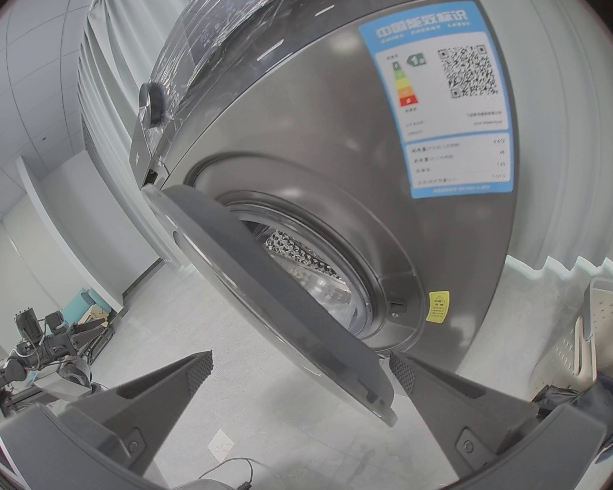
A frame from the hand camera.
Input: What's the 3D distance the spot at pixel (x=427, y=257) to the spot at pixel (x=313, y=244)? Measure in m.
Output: 0.112 m
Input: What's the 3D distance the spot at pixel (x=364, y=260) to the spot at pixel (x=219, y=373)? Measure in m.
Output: 0.937 m
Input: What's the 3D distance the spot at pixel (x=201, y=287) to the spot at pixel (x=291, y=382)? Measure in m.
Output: 1.264 m
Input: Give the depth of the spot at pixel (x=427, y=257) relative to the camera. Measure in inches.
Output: 5.4 in
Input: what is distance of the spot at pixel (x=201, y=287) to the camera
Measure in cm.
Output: 150.8 cm
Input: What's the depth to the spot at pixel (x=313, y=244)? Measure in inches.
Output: 8.1 in
